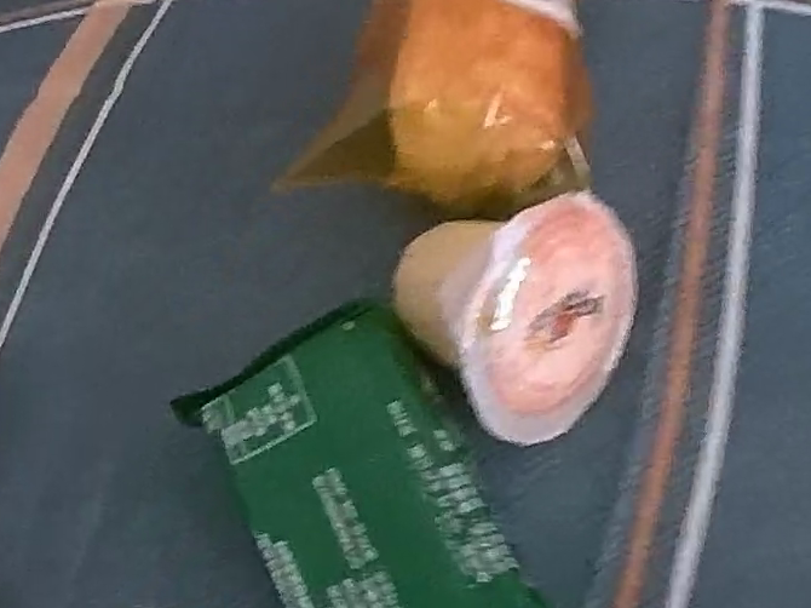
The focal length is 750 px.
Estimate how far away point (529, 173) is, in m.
0.156
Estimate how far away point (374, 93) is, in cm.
15.3
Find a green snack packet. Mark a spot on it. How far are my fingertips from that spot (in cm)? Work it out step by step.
Where the fingertips would meet: at (492, 597), depth ~ 12.9 cm
Green snack packet: at (385, 552), depth ~ 13.5 cm
Forward = object depth - fingertip depth = 13.5 - 12.9 = 0.6 cm
Right of the fingertips ~ -2.0 cm
Down from the fingertips ~ -0.7 cm
Distance = sqrt(forward**2 + right**2 + down**2) = sqrt(0.6**2 + (-2.0)**2 + (-0.7)**2) = 2.2 cm
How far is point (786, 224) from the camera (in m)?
0.167
